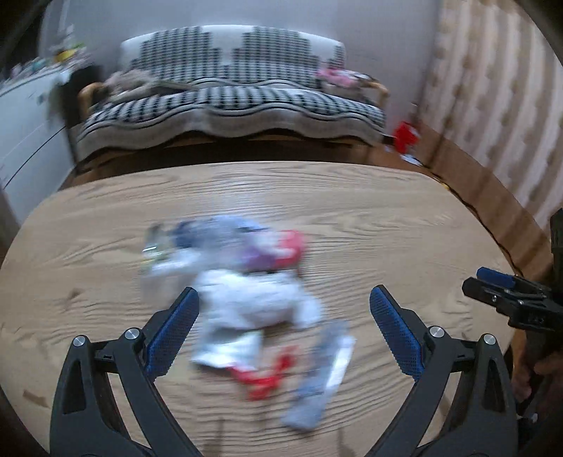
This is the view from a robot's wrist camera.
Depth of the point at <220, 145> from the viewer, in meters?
about 0.914 m

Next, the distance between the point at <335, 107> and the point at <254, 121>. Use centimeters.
about 42.8 cm

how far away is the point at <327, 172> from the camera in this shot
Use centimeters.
about 44.9 cm

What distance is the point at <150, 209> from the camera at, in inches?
about 11.9 in

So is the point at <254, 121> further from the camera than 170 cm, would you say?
nope

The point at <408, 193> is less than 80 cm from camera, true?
yep

